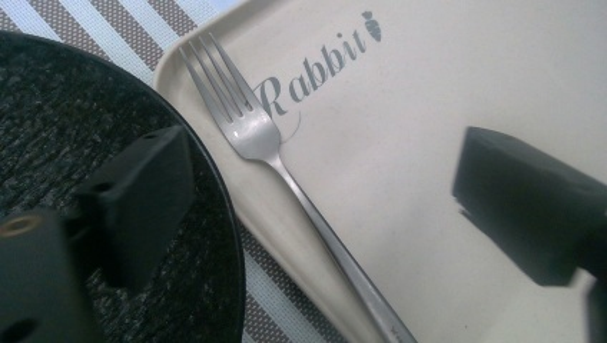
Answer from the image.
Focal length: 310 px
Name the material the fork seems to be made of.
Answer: Metal, probably stainless steel.
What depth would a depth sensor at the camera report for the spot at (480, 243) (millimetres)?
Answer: The range from the camera to the spot at (480, 243) is 158 mm.
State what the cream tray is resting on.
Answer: The cream tray is on a striped grey and white woven surface.
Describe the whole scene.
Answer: A fork lies across the edge of a cream tray printed with the word "Rabbit" and a small carrot-like picture. A dark, speckled round item sits on the left, over a striped grey and white surface. Black gripper fingers show at the left and right sides of the view.
